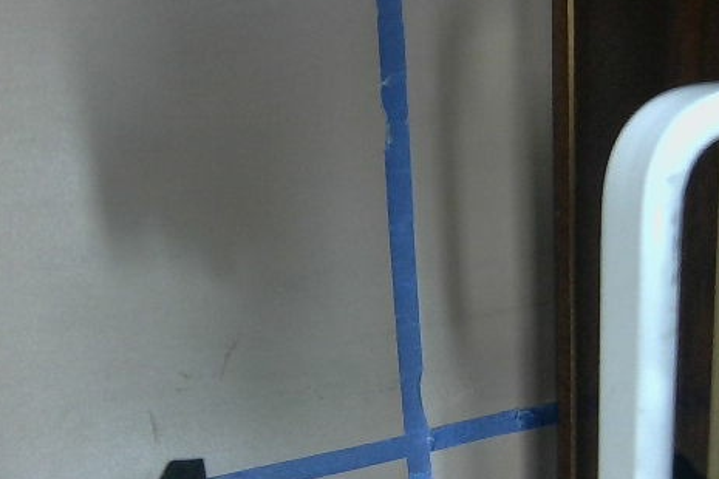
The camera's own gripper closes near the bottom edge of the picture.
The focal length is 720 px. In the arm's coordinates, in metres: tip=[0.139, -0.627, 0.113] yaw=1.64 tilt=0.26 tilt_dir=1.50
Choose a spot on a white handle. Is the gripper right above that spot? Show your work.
White handle: at (657, 150)
Where the gripper would land: (319, 322)
Offset right in the image ≈ 0.041 m
Offset up in the image ≈ 0.071 m
Image right, in the arm's axes = (cos(yaw), sin(yaw)) = (cos(1.64), sin(1.64)) = (-0.069, 0.998)
Image up, in the arm's axes = (-sin(yaw), cos(yaw)) = (-0.998, -0.069)
Move = offset right × image right + offset up × image up = 0.041 × (-0.069, 0.998) + 0.071 × (-0.998, -0.069) = (-0.074, 0.036) m
Goal = tip + move = (0.139, -0.627) + (-0.074, 0.036) = (0.065, -0.591) m
Distance to move = √((-0.074)² + 0.036²) = 0.082 m
Lined up (within 0.02 m)? 0.082 ≥ 0.02, so no
